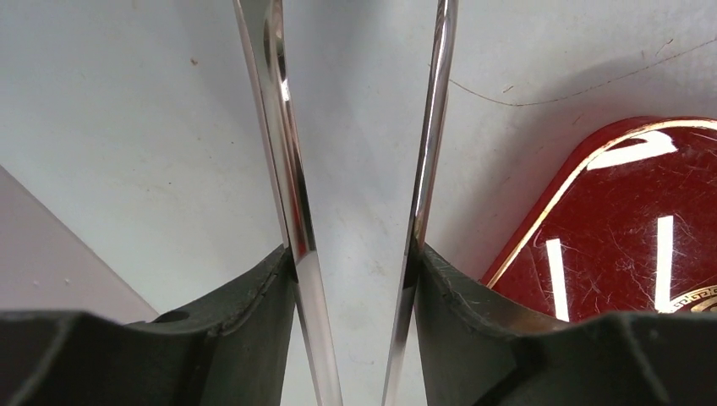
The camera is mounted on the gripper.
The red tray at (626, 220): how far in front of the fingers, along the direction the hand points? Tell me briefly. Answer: Still 1.0 cm.
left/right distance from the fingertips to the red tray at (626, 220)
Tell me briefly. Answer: For the red tray at (626, 220): 11.5 cm to the right.
